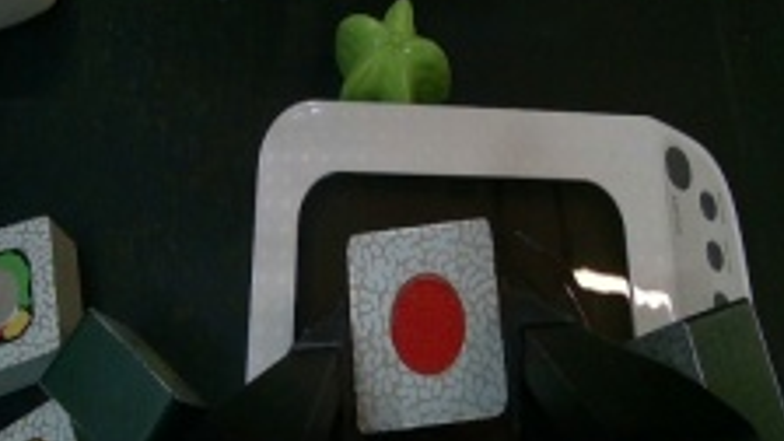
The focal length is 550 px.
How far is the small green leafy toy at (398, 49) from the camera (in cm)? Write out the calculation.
Real size: about 4.0 cm
Opposite edges: (337, 49), (439, 49)
Size in the image = 439 - 337 = 102 px
Distance = focal length * real size / size in the image = 550 * 4.0 / 102 = 21.6 cm
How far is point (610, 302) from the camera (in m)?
0.186
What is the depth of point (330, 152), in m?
0.188
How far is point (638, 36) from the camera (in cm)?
24.6
